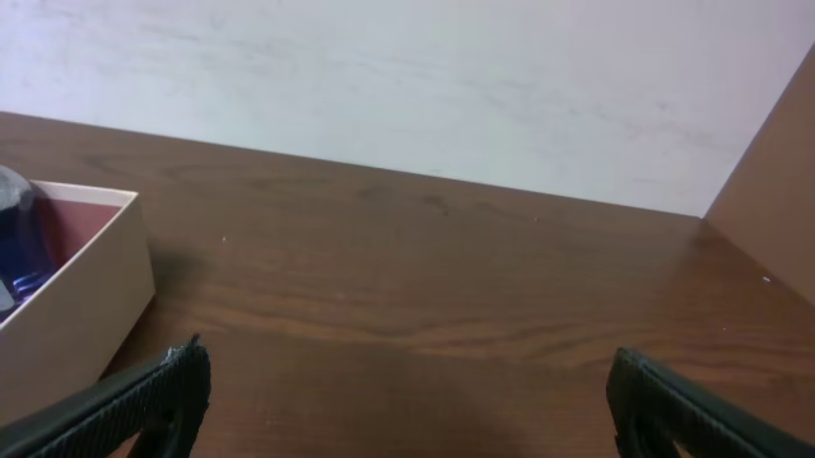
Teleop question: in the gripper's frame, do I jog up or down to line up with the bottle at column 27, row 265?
The gripper should go down.
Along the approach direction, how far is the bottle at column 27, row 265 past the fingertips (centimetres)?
Roughly 16.2 cm.
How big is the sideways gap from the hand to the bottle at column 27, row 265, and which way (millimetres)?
Estimate: 250 mm left.
